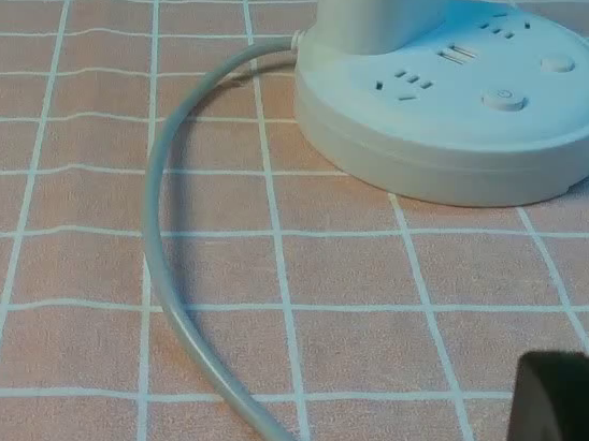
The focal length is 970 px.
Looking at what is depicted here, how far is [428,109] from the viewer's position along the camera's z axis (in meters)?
0.383

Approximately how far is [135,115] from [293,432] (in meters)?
0.186

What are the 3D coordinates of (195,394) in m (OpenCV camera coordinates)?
(-0.031, 0.054, 0.305)

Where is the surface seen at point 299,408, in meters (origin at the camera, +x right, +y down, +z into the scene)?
(0.001, 0.058, 0.304)

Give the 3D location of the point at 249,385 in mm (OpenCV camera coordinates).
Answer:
(-14, 52, 310)

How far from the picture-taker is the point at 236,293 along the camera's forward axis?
343 mm

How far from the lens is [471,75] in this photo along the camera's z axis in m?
0.402

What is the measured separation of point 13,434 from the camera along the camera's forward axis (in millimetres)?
287

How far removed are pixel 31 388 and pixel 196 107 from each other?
0.175 metres

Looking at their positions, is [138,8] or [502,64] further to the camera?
[138,8]

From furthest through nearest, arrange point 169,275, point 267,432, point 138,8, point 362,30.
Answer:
point 138,8 > point 362,30 > point 169,275 > point 267,432

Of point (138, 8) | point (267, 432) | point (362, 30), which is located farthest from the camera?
point (138, 8)

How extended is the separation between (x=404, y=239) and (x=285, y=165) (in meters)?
0.064

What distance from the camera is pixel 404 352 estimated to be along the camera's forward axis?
327 millimetres

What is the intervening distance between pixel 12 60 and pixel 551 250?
0.264 meters

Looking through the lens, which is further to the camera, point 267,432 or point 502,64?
point 502,64

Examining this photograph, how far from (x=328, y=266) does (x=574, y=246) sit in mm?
94

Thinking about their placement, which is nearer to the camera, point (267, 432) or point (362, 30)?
point (267, 432)

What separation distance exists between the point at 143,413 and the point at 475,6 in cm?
25.5

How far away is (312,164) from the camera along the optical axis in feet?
1.335

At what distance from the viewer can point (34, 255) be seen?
35.0 cm

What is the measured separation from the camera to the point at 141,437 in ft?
0.951

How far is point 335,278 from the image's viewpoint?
353 millimetres
